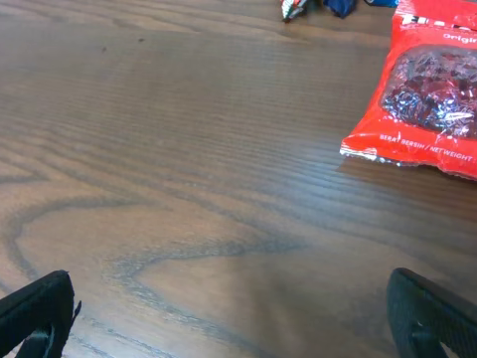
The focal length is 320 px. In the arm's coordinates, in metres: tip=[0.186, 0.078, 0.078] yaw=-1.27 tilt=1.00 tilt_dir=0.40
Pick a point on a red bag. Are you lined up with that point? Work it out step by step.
Red bag: pixel (453, 118)
Going straight down, the gripper lands at: (250, 333)
Error right in the picture ≈ 0.122 m
Error up in the picture ≈ 0.103 m
Picture right, in the arm's axes = (cos(yaw), sin(yaw)) = (cos(-1.27), sin(-1.27)) = (0.296, -0.955)
Picture up, in the arm's axes = (-sin(yaw), cos(yaw)) = (0.955, 0.296)
Move = error right × picture right + error up × picture up = 0.122 × (0.296, -0.955) + 0.103 × (0.955, 0.296) = (0.134, -0.086) m
New position = tip + move = (0.186, 0.078) + (0.134, -0.086) = (0.320, -0.008) m
Distance to move = √(0.134² + (-0.086)²) = 0.159 m
Lined up (within 0.02 m)? 0.159 ≥ 0.02, so no
